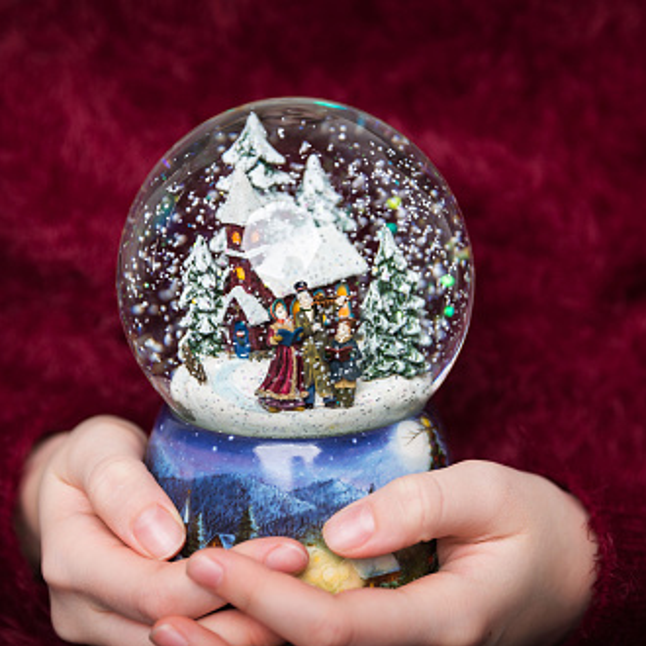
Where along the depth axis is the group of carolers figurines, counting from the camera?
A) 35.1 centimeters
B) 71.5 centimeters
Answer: A)
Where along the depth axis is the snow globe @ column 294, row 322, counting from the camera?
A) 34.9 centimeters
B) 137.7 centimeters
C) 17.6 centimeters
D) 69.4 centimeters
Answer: A)
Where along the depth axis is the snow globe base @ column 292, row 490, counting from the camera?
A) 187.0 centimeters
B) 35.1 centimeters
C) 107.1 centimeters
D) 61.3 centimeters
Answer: B)
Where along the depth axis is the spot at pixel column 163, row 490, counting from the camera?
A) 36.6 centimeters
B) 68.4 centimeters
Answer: A)
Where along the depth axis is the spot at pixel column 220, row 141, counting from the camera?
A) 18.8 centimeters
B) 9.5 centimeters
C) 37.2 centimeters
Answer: C)
